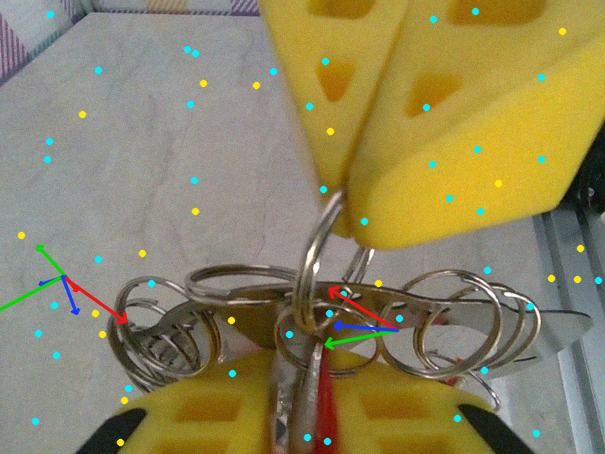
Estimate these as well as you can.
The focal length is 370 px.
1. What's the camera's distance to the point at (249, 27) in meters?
0.604 meters
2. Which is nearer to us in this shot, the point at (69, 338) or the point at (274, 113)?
the point at (69, 338)
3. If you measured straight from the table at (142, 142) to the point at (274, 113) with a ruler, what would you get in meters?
0.163 meters
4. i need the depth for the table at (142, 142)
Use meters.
0.442 meters
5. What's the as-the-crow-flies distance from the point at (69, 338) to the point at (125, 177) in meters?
0.182 meters
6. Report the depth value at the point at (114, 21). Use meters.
0.659 meters
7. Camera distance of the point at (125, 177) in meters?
0.407 meters
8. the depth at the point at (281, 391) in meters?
0.081 meters
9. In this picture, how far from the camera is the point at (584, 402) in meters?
0.243 meters
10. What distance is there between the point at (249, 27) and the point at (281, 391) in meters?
0.641 meters
